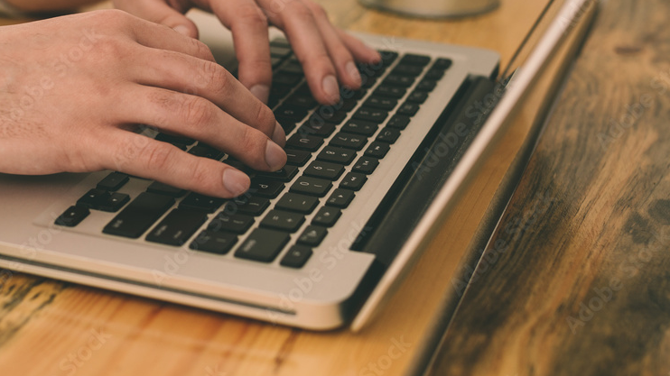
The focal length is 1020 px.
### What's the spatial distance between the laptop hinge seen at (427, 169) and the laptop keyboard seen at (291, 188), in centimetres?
roughly 7.5 cm

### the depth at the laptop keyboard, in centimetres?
roughly 49.6 cm

